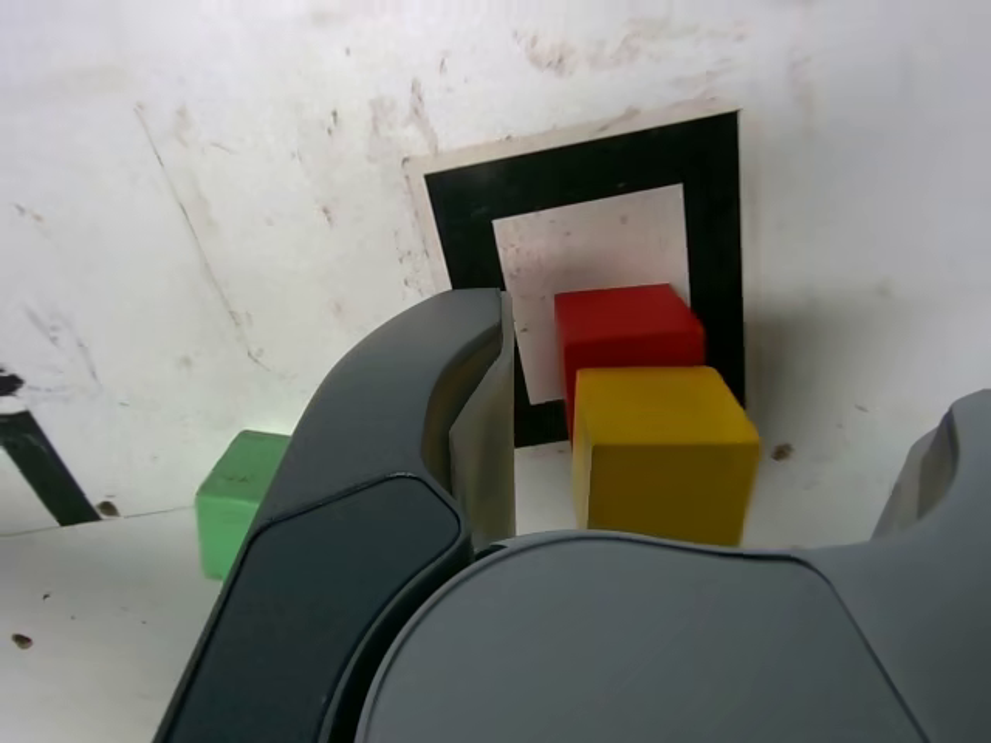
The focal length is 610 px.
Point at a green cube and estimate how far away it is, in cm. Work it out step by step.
Location: (240, 502)
Opposite edges: (200, 559), (259, 432)
Apparent span = √((259 - 200)² + (559 - 432)²) = 140 px
Real span ≈ 4.9 cm
Depth = focal length · real span / apparent span = 610 · 4.9 / 140 = 21.4 cm
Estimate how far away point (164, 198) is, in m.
0.191
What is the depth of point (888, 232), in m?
0.185
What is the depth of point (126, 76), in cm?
17.4
